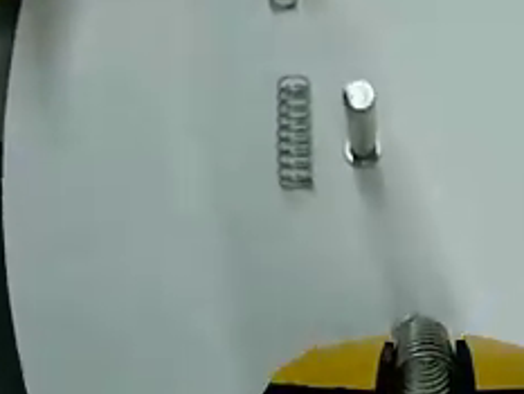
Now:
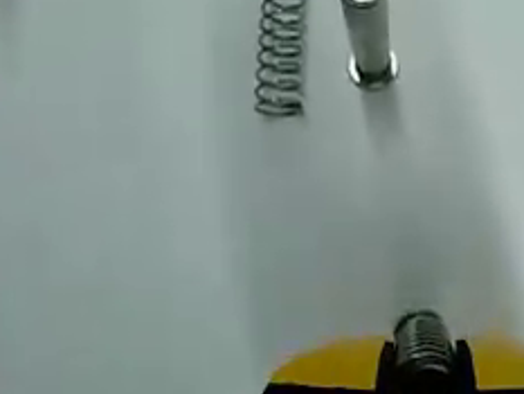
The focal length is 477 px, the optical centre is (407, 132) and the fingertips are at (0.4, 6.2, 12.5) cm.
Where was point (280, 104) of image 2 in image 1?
[297, 180]
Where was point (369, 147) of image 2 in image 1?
[363, 211]
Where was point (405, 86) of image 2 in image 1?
[388, 164]
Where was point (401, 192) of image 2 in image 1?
[389, 243]
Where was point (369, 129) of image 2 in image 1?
[363, 197]
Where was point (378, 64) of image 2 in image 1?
[367, 147]
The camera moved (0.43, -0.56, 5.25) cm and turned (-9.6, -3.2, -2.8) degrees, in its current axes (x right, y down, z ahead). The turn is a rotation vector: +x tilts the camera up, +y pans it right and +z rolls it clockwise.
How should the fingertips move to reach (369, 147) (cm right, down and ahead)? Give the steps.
In image 1: (363, 211)
Lens distortion: small
Without the rotation = (363, 211) rotated by (9.6, 3.2, 2.8) degrees = (388, 129)
Parallax in x = 388 − 369 = 19 px
Pixels from centre = 388 − 407 = -19 px
Depth = (focal length × move right − pixels from centre × move ahead) / parallax = (477 × 0.43 − (-19) × 5.25) / 19 = (205.11 − (-99.75)) / 19 = 304.86 / 19 = 16.0 cm
Right of the camera = (x − centre x) × depth / focal length = (369 − 407) × 16.0 / 477 = -1.3 cm
Down from the camera = (y − centre y) × depth / focal length = (147 − 132) × 16.0 / 477 = 0.5 cm
From the fingertips = (right, down, depth) − fingertips = (-1.3, 0.5, 16.0) − (0.4, 6.2, 12.5) = (-1.7, -5.7, 3.5) cm
Between the fingers? no
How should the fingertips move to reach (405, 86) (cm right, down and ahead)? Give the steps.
In image 1: (388, 164)
Lens distortion: small
Without the rotation = (388, 164) rotated by (9.6, 3.2, 2.8) degrees = (415, 84)
Parallax in x = 415 − 405 = 10 px
Pixels from centre = 415 − 407 = 8 px
Depth = (focal length × move right − pixels from centre × move ahead) / parallax = (477 × 0.43 − 8 × 5.25) / 10 = (205.11 − 42) / 10 = 163.11 / 10 = 16.3 cm
Right of the camera = (x − centre x) × depth / focal length = (405 − 407) × 16.3 / 477 = -0.1 cm
Down from the camera = (y − centre y) × depth / focal length = (86 − 132) × 16.3 / 477 = -1.6 cm
From the fingertips = (right, down, depth) − fingertips = (-0.1, -1.6, 16.3) − (0.4, 6.2, 12.5) = (-0.5, -7.8, 3.8) cm
Between the fingers? no
